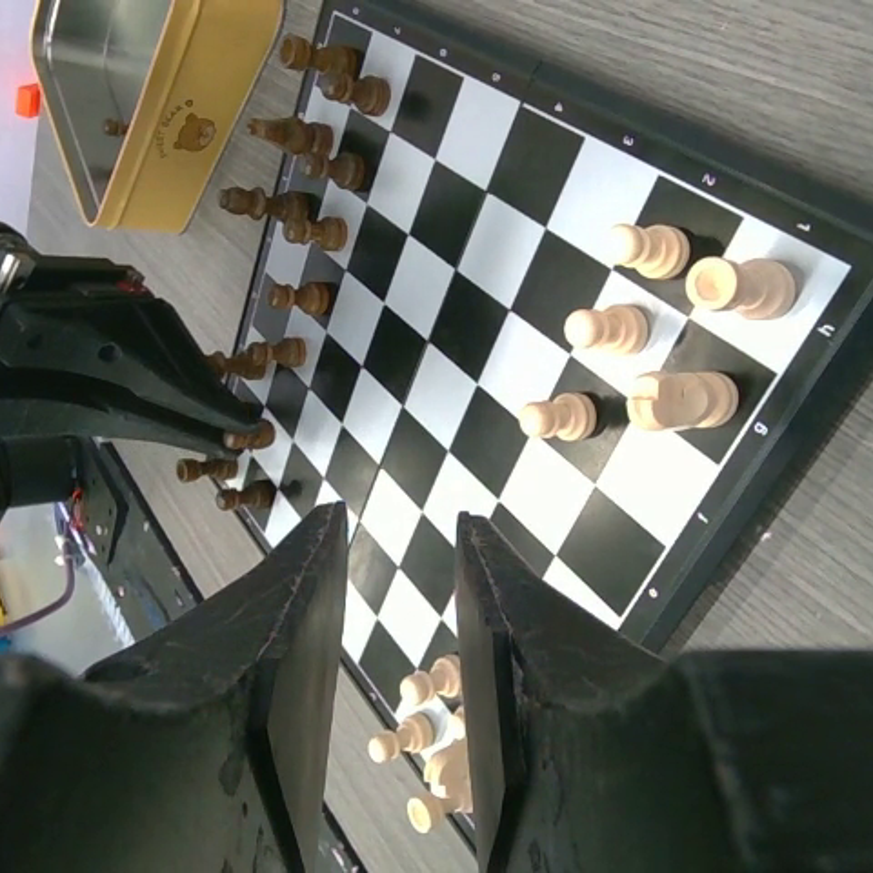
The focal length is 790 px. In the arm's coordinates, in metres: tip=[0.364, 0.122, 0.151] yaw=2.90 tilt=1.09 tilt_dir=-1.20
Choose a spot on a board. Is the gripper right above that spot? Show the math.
Board: at (522, 159)
Going straight down, the gripper lands at: (711, 477)
Offset right in the picture ≈ -0.072 m
Offset up in the picture ≈ 0.107 m
Picture right, in the arm's axes = (cos(yaw), sin(yaw)) = (cos(2.90), sin(2.90)) = (-0.971, 0.239)
Picture up, in the arm's axes = (-sin(yaw), cos(yaw)) = (-0.239, -0.971)
Move = offset right × picture right + offset up × picture up = -0.072 × (-0.971, 0.239) + 0.107 × (-0.239, -0.971) = (0.044, -0.121) m
Target = tip + move = (0.364, 0.122) + (0.044, -0.121) = (0.408, 0.001) m
Distance to move = √(0.044² + (-0.121)²) = 0.129 m
Lined up (within 0.02 m)? 0.129 ≥ 0.02, so no
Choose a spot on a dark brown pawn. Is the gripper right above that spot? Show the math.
Dark brown pawn: at (239, 441)
Going straight down, the gripper lands at: (711, 477)
Offset right in the picture ≈ -0.229 m
Offset up in the picture ≈ -0.001 m
Picture right, in the arm's axes = (cos(yaw), sin(yaw)) = (cos(2.90), sin(2.90)) = (-0.971, 0.239)
Picture up, in the arm's axes = (-sin(yaw), cos(yaw)) = (-0.239, -0.971)
Move = offset right × picture right + offset up × picture up = -0.229 × (-0.971, 0.239) + (-0.001) × (-0.239, -0.971) = (0.223, -0.054) m
Target = tip + move = (0.364, 0.122) + (0.223, -0.054) = (0.587, 0.068) m
Distance to move = √(0.223² + (-0.054)²) = 0.229 m
Lined up (within 0.02 m)? 0.229 ≥ 0.02, so no
